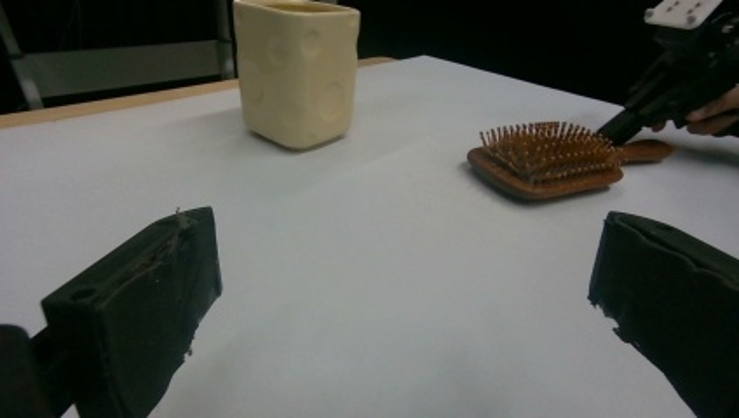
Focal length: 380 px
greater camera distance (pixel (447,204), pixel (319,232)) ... Pixel (447,204)
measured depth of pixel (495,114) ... 47.5 centimeters
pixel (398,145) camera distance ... 36.1 centimeters
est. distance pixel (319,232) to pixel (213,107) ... 24.3 centimeters
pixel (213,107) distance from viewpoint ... 39.8 centimeters
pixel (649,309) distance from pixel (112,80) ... 184.7 centimeters
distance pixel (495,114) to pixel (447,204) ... 25.1 centimeters
